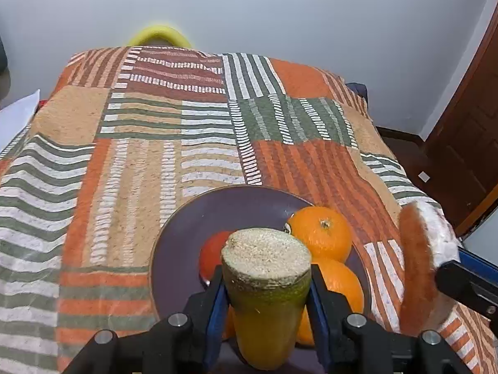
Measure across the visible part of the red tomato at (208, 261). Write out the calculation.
Actual size ≈ 4.0 cm
Edge pixels: (202, 280), (219, 231)
Size in the image = √((219 − 202)² + (280 − 231)²) = 52 px
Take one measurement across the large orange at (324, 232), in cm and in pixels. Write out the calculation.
Actual size ≈ 6.1 cm
Edge pixels: (286, 225), (351, 238)
Size in the image = √((351 − 286)² + (238 − 225)²) = 66 px
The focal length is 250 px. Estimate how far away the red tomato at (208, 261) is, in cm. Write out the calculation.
Depth = focal length × actual size / size in the image = 250 × 4.0 / 52 = 19.2 cm
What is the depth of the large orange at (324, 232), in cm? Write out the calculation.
Depth = focal length × actual size / size in the image = 250 × 6.1 / 66 = 23.1 cm
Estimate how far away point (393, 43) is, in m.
1.202
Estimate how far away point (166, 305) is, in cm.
17.1
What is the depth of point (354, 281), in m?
0.173
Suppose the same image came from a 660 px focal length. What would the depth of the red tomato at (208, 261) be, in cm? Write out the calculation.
Depth = focal length × actual size / size in the image = 660 × 4.0 / 52 = 50.8 cm
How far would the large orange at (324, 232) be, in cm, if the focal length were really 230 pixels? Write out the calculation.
Depth = focal length × actual size / size in the image = 230 × 6.1 / 66 = 21.3 cm
